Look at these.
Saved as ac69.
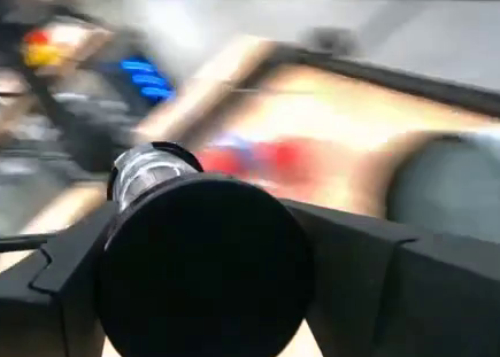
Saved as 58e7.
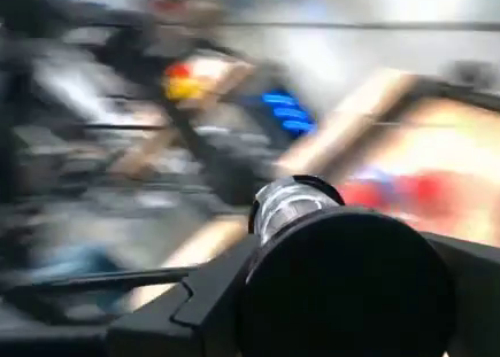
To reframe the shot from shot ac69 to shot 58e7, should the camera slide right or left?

Left

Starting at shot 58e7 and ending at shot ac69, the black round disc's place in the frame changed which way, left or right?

Left

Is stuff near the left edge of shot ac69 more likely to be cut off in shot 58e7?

No

